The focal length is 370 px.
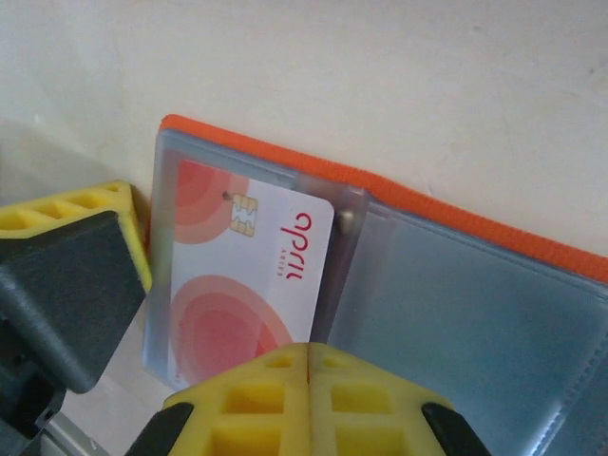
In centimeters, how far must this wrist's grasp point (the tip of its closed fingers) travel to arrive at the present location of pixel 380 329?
2.3

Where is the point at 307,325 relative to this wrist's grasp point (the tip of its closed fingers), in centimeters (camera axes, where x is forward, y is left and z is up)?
(1.7, 0.0, 0.5)

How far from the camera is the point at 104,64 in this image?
135mm

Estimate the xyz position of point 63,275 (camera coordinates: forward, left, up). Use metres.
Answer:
(0.094, 0.061, -0.012)

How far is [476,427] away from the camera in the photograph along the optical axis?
9.7cm

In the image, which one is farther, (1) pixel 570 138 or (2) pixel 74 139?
(2) pixel 74 139

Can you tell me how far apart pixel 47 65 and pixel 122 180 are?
2.44 inches

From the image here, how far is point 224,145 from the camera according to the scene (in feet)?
0.38

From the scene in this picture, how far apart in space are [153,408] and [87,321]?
86 mm

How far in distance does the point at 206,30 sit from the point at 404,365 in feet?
0.37

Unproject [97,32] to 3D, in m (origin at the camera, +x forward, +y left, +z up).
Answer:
(0.133, 0.074, 0.070)

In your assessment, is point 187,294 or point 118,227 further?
point 187,294

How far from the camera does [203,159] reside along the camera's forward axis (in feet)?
0.38

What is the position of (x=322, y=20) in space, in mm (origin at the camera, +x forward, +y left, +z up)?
(95, -5, 53)

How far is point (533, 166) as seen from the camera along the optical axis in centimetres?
8.1

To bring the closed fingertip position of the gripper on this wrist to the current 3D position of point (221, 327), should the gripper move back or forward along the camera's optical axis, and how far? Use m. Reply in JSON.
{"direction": "forward", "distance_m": 0.033}

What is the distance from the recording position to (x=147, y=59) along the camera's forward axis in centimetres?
12.5

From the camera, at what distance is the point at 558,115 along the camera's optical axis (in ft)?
0.25

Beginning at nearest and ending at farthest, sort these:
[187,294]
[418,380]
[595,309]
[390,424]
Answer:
[390,424], [595,309], [418,380], [187,294]

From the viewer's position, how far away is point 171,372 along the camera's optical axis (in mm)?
145

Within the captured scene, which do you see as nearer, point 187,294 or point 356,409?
point 356,409

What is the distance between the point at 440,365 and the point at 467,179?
4.9 cm

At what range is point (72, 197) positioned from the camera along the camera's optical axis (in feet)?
0.38

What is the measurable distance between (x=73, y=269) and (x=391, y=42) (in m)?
0.10

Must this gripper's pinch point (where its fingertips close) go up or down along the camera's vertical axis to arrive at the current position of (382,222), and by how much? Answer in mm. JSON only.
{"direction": "up", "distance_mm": 35}

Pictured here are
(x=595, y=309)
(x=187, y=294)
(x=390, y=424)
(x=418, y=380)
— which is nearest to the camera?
(x=390, y=424)

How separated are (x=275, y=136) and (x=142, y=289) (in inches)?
2.75
